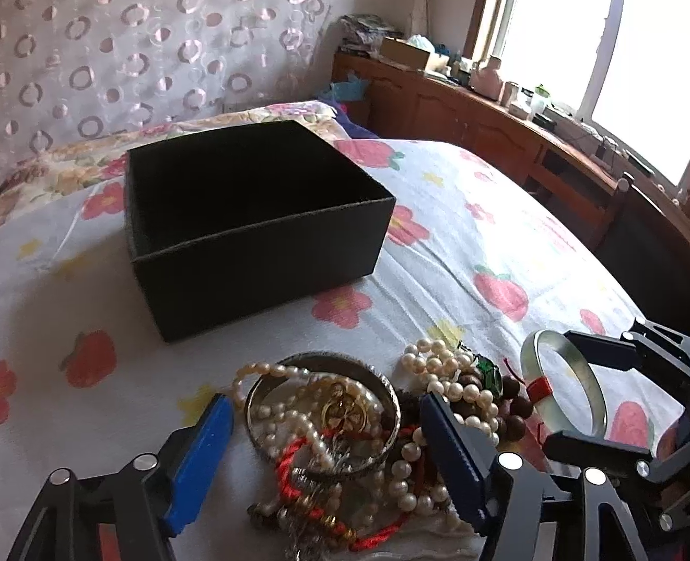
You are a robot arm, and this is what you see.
Of the spot at pixel (489, 117) and the spot at pixel (201, 428), the shallower in depth is the spot at pixel (201, 428).
Of the spot at pixel (459, 320) and the spot at pixel (107, 463), the shallower in depth is the spot at pixel (107, 463).
Of the spot at pixel (88, 395) and the spot at pixel (358, 78), the shallower in depth is the spot at pixel (88, 395).
The z-distance from the camera to the spot at pixel (102, 123) is 1283 mm.
The distance from the spot at pixel (102, 123) to the spot at pixel (489, 117) is 2000 mm.
The 3D distance between the spot at pixel (88, 395) and the spot at pixel (107, 463) comes to 37 mm.
